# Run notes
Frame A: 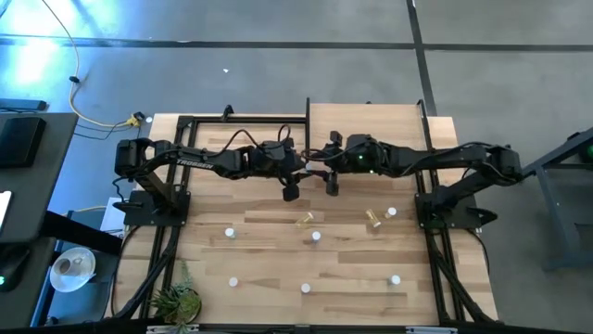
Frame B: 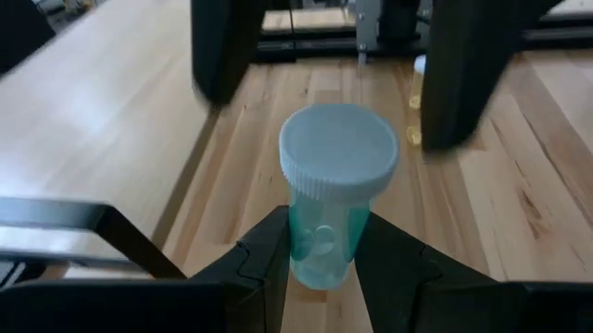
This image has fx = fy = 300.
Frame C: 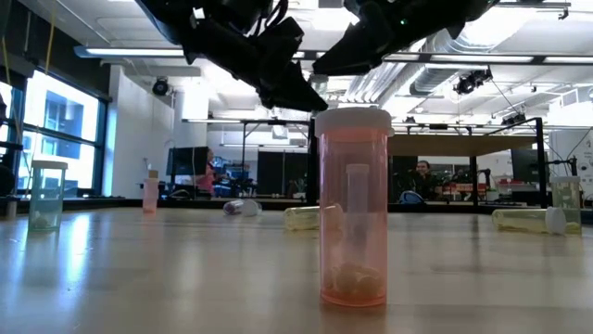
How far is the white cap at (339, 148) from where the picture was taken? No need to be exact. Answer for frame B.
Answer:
68 millimetres
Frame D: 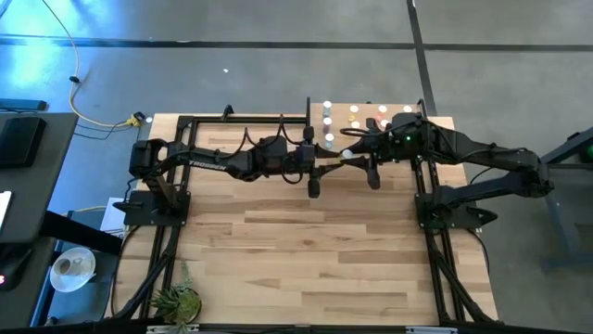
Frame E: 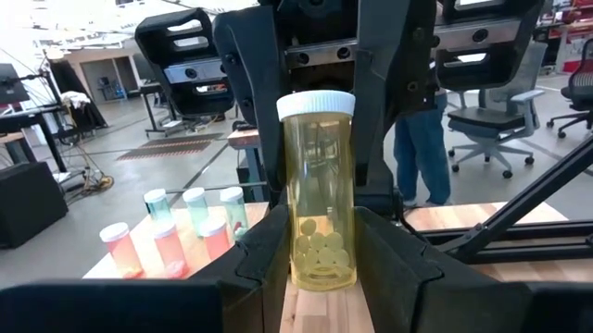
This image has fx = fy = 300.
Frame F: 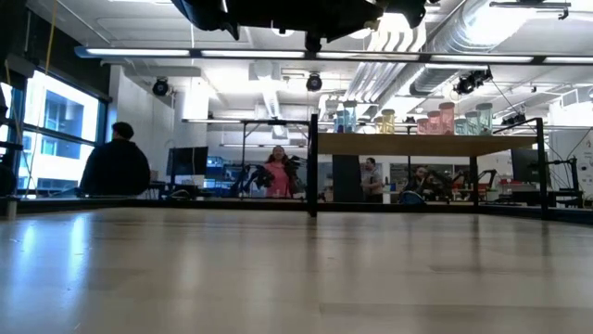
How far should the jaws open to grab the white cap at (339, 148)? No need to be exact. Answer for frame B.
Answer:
26 millimetres
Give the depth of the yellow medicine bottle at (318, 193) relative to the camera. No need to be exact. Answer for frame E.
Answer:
98 millimetres
